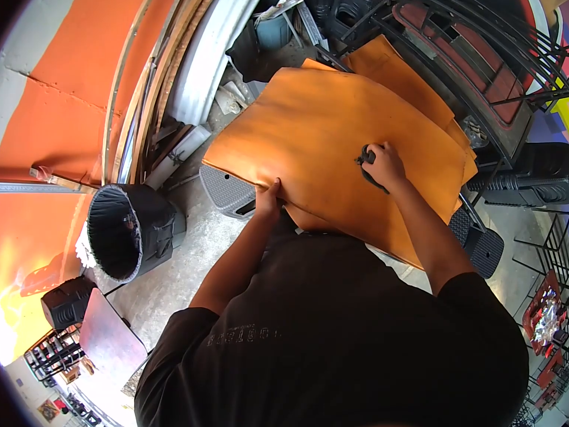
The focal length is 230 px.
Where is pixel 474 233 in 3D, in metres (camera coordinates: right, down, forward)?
(1.028, 0.121, 0.928)

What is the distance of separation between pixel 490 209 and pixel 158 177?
271.0 centimetres

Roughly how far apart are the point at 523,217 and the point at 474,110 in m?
1.535

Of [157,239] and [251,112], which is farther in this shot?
[157,239]

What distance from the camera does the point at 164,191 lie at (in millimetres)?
1626

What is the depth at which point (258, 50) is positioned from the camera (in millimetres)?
1432

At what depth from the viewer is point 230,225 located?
1624 millimetres

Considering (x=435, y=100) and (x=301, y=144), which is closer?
(x=301, y=144)

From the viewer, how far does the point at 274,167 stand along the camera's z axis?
0.665 meters

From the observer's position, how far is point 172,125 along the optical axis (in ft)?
5.148

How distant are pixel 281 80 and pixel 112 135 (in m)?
1.396

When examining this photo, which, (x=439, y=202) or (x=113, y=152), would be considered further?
(x=113, y=152)

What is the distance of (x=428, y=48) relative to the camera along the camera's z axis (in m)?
1.268

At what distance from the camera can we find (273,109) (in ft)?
2.268

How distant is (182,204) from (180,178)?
205mm

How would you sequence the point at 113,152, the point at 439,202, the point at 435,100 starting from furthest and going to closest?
1. the point at 113,152
2. the point at 435,100
3. the point at 439,202

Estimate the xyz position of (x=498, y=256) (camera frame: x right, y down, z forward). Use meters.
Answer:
(1.205, 0.263, 0.863)

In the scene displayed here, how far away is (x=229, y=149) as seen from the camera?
0.693m

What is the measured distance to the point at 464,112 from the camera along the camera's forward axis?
133.2 centimetres

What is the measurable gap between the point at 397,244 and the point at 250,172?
0.500 m

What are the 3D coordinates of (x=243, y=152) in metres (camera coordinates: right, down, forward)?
(-0.130, -0.185, 0.679)

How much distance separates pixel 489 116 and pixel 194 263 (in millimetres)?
2256

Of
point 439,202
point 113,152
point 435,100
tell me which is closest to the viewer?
point 439,202
